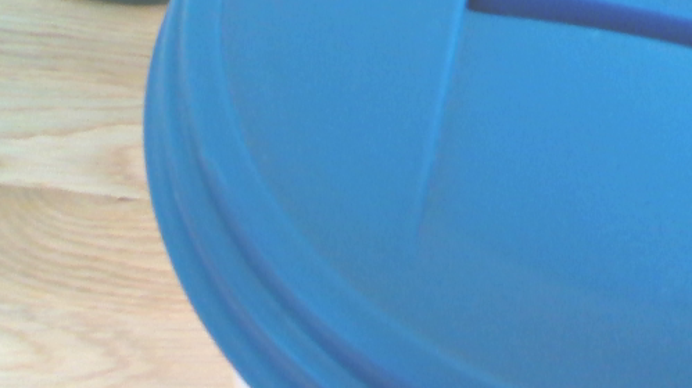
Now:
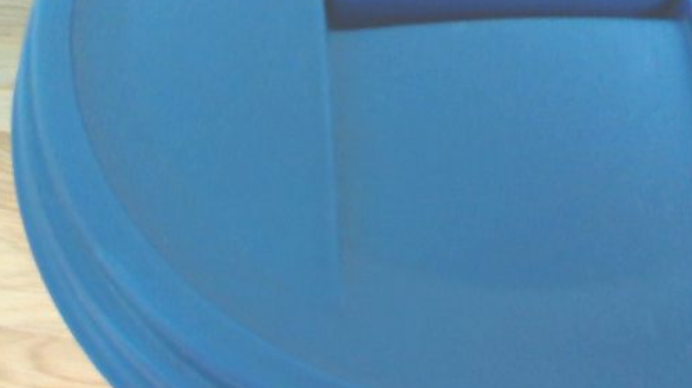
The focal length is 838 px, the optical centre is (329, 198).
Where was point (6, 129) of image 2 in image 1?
[59, 186]
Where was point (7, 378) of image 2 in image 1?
out of view
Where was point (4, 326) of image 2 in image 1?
out of view
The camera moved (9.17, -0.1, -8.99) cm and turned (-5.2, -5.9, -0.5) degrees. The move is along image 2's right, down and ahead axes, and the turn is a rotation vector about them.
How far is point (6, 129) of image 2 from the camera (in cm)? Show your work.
Same point in image 1: (59, 186)
Lens distortion: small
Without the rotation = (59, 186) rotated by (5.2, 5.9, 0.5) degrees = (151, 109)
Disparity in x = 151 − 6 = 145 px
Pixels from centre = 151 − 329 = -178 px
Depth = (focal length × move right − pixels from centre × move ahead) ÷ disparity = (838 × 9.17 − (-178) × (-8.99)) ÷ 145 = (7684.46 − 1600.22) ÷ 145 = 6084.24 ÷ 145 = 42.0 cm
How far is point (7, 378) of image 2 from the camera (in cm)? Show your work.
Same point in image 1: out of view, so can't triangulate
Depth by eye ≈ 37.1 cm
